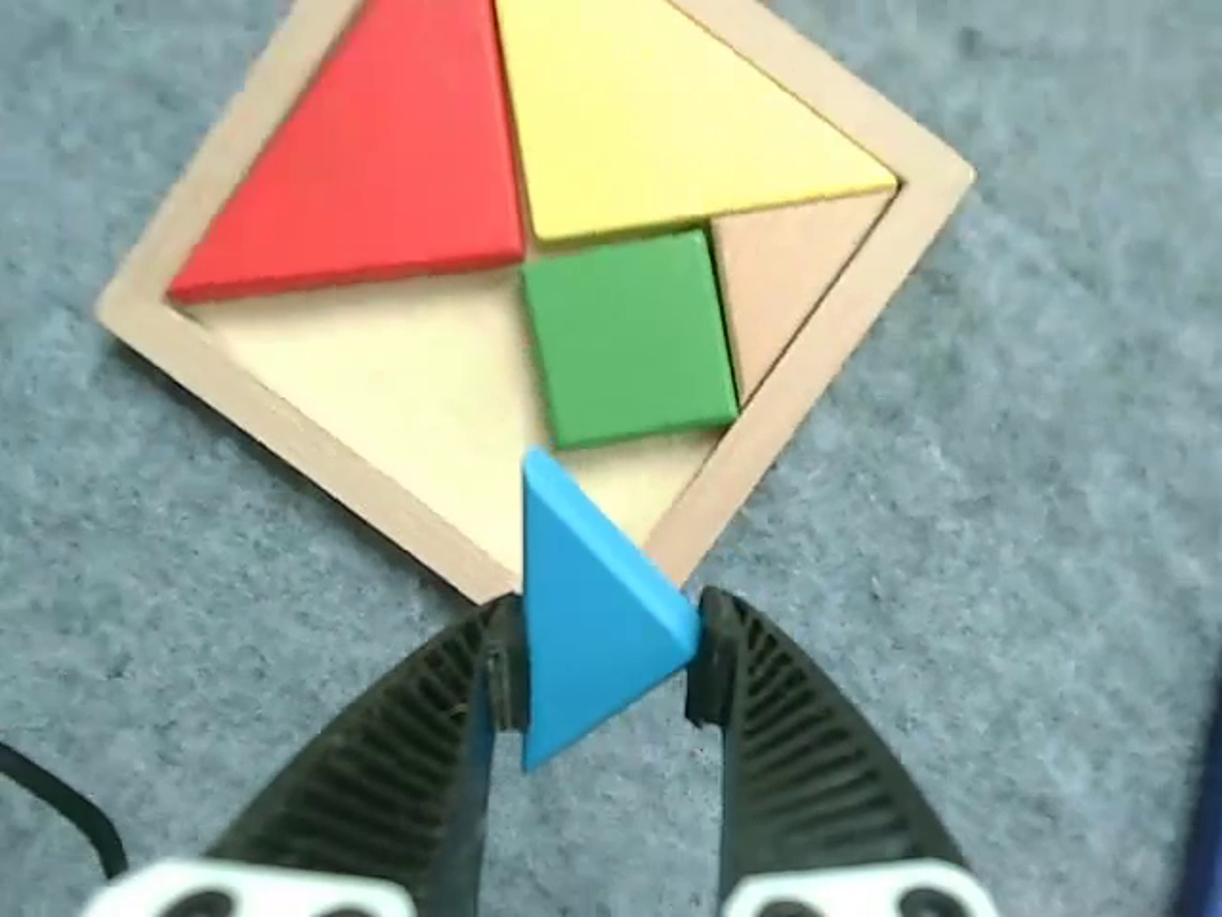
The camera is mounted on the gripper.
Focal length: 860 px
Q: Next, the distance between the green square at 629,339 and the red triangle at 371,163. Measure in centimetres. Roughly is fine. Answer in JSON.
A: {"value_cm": 6}
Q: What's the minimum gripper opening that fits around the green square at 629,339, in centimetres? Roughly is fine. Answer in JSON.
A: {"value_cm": 4}
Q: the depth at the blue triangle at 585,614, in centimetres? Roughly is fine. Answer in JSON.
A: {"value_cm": 11}
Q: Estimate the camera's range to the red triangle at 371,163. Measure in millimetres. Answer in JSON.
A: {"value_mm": 160}
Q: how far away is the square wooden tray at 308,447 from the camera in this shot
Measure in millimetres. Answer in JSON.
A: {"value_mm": 163}
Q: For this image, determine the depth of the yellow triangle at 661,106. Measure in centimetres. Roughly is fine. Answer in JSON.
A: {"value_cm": 16}
